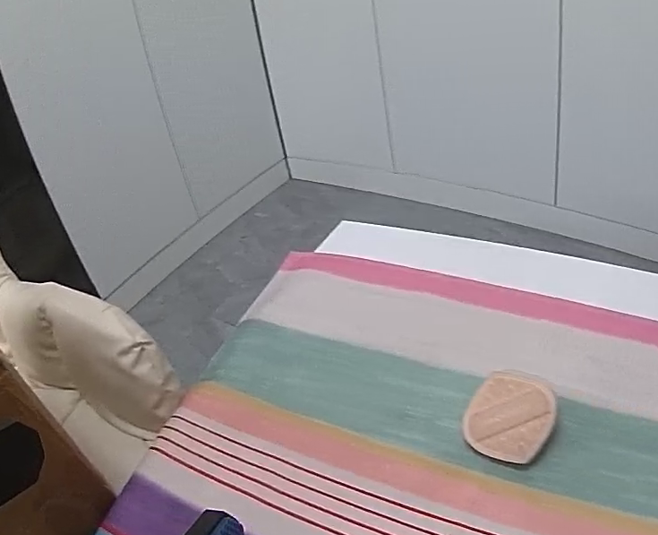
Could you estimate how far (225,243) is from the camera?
5.273 feet

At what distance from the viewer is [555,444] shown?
35.8 cm

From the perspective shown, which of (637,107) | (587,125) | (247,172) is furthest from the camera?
(247,172)

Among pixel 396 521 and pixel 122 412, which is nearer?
pixel 396 521

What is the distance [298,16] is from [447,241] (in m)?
1.10

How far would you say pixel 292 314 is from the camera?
544mm

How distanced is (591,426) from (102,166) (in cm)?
127.2

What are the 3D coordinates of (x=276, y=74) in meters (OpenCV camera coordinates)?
(-0.183, -0.583, 1.612)

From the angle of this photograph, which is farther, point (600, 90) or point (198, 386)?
point (600, 90)

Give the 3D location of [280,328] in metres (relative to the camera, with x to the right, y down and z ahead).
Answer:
(-0.047, 0.057, 0.531)

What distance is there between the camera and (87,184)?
1277mm

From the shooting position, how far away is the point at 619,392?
14.97 inches

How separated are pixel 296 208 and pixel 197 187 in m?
0.31

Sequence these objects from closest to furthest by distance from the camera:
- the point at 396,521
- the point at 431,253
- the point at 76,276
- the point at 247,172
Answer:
the point at 396,521, the point at 431,253, the point at 76,276, the point at 247,172

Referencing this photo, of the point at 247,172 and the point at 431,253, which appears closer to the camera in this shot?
the point at 431,253

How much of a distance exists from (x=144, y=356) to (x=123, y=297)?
3.374 ft

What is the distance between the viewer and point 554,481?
336mm

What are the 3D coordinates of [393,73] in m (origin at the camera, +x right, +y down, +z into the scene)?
(0.141, -0.496, 1.348)

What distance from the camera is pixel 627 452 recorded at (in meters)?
0.34

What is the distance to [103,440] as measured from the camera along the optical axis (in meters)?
0.54

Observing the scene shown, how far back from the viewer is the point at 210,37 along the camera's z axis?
56.54 inches

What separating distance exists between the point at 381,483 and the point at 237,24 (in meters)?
1.45

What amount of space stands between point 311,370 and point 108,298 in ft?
3.60
